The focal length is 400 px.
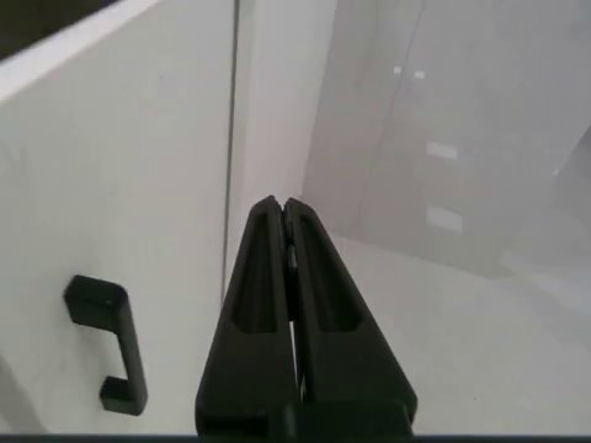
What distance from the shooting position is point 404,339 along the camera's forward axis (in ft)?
3.15

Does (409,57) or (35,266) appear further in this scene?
(409,57)

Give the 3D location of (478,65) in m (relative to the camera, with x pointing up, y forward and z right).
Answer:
(0.342, 0.921, 0.398)

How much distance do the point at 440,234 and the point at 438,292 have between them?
0.19 metres

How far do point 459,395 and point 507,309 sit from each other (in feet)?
0.98

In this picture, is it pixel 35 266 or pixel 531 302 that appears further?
pixel 531 302

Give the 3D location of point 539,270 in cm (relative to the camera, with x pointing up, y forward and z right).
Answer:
(-13.4, 116.3, 66.4)

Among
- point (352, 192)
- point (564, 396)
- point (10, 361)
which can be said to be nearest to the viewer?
point (10, 361)

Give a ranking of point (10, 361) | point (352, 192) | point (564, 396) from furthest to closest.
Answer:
point (352, 192) > point (564, 396) > point (10, 361)

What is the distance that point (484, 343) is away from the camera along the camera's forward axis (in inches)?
38.39

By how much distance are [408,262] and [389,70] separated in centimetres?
50.5

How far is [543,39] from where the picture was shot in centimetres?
86.9

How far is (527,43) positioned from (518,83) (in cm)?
8.0

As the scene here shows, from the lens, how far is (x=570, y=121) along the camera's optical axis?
37.05 inches

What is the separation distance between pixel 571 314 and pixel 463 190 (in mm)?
401

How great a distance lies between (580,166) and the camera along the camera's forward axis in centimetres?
156.2

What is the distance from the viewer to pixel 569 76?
2.940 feet

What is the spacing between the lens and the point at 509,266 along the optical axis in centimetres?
116.5

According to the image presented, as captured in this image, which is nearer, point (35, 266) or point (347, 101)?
point (35, 266)

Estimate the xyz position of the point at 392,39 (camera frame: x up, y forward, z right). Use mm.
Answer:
(407, 924, 215)

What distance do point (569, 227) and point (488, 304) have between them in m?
0.47

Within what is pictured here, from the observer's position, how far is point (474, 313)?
1036 millimetres

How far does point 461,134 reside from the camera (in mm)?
1008
